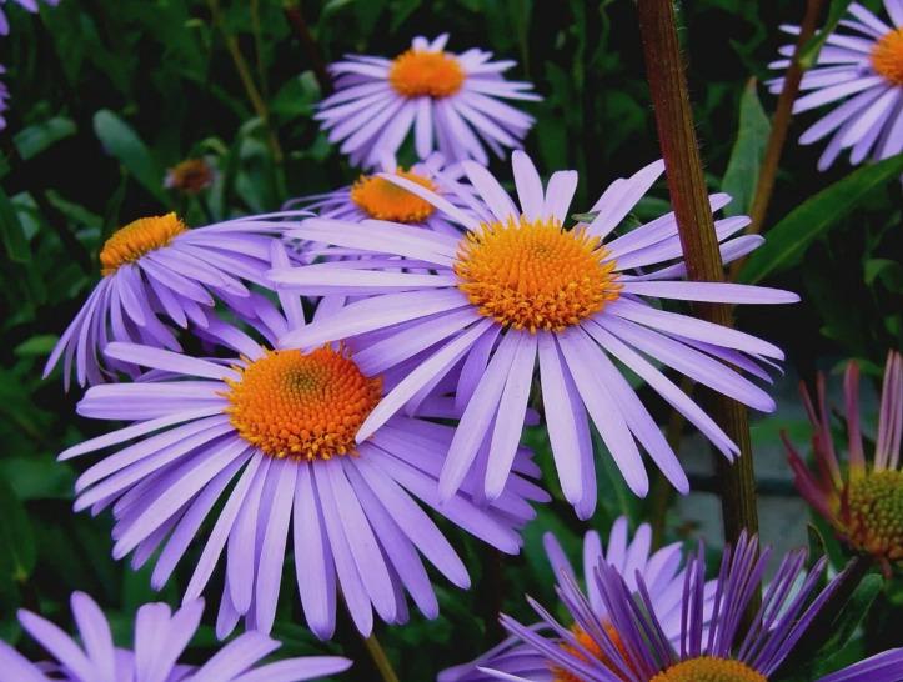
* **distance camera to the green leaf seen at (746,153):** 7 inches.
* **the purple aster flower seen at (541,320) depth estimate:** 5 inches.
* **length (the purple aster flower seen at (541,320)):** 2 inches.
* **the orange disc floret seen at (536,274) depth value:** 6 inches.
